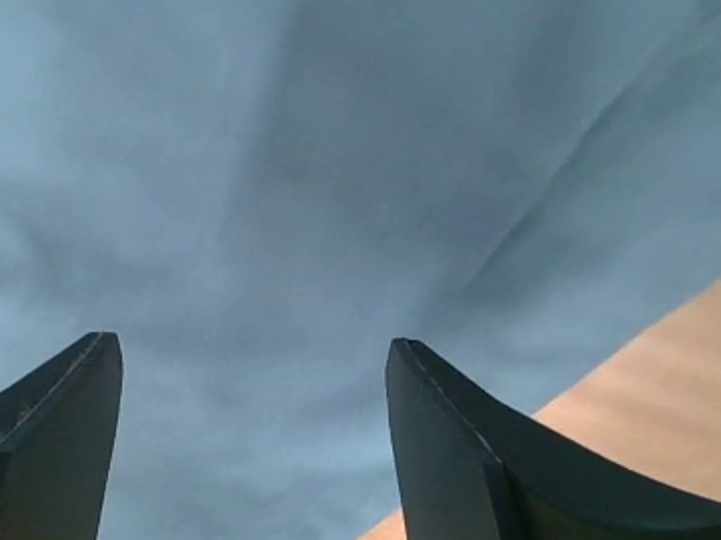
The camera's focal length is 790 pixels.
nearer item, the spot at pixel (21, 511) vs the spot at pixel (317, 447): The spot at pixel (21, 511)
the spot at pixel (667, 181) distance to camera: 17.6 centimeters
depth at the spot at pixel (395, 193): 18.6 centimeters
